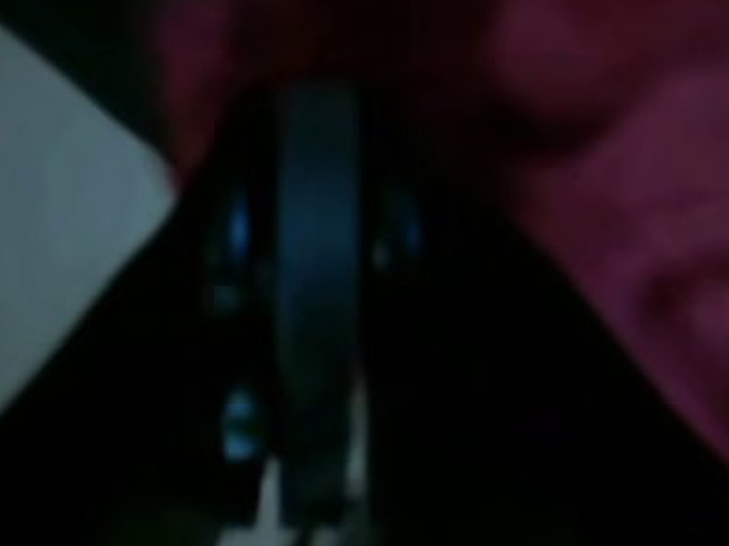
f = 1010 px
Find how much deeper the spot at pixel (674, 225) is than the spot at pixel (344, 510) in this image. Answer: 3.6 cm
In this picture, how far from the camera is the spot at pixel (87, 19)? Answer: 15.5 cm
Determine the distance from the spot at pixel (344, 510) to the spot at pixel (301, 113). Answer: 3.8 cm
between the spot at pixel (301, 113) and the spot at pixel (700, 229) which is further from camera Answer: the spot at pixel (700, 229)
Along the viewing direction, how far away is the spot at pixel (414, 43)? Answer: 13.9 cm
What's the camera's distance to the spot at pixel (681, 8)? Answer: 12.7 cm
